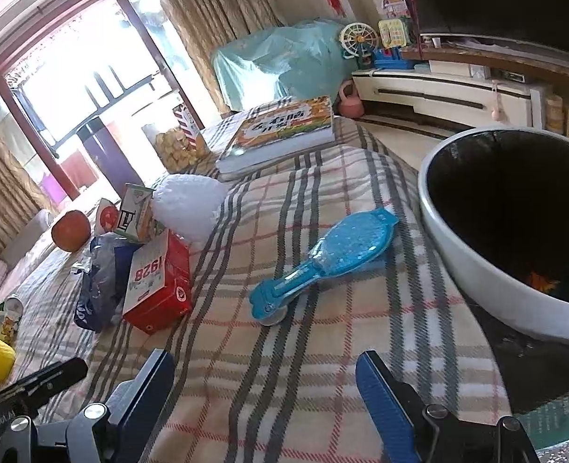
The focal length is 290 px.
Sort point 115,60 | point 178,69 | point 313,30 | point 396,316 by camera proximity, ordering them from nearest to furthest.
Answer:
1. point 396,316
2. point 313,30
3. point 178,69
4. point 115,60

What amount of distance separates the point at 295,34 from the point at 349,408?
2.231 metres

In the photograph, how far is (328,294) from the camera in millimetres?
169

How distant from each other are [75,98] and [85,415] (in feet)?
13.895

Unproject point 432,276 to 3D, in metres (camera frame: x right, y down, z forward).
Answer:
(0.079, 0.021, 0.137)

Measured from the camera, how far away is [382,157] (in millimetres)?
256

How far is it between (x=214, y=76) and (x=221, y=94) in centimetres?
18.8

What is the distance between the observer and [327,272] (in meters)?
0.167

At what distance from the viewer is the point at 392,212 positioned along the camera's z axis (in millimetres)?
178

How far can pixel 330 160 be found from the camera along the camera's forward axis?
289 millimetres

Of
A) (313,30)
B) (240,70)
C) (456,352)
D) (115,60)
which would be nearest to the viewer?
(456,352)

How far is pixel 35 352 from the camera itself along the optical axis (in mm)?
260

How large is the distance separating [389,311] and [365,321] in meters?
0.014

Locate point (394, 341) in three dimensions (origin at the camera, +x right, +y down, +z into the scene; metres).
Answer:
(0.055, 0.052, 0.126)

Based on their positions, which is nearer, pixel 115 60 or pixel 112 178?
pixel 112 178

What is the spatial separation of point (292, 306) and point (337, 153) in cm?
18.4

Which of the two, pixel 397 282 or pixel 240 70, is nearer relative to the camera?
pixel 397 282

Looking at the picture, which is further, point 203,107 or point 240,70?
point 203,107

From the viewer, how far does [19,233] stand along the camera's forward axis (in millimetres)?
1673

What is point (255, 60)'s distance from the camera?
1763 mm

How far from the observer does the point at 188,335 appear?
0.183 metres

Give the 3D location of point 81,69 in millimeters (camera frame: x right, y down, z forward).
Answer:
(-2476, -2227, 2580)

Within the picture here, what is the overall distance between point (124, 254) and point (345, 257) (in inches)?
7.93
